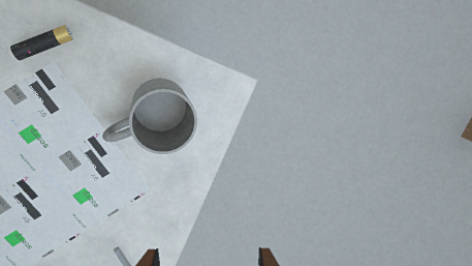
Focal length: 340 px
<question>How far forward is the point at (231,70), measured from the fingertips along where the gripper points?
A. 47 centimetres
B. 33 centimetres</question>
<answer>B</answer>
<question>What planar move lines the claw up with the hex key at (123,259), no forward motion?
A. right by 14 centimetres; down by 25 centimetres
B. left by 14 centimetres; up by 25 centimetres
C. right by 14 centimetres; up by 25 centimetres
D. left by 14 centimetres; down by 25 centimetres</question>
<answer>D</answer>
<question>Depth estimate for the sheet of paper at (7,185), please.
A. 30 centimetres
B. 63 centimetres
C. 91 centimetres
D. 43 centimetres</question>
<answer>D</answer>
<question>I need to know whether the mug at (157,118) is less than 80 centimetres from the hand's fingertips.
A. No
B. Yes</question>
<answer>B</answer>
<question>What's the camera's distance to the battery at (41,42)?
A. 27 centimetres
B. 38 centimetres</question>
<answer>B</answer>
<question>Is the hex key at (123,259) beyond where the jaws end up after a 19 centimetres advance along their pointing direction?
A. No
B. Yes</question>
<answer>B</answer>
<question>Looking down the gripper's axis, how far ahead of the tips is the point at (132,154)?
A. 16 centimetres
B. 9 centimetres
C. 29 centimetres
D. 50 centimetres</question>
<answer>C</answer>
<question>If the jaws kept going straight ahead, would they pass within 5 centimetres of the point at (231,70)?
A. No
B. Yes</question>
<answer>B</answer>
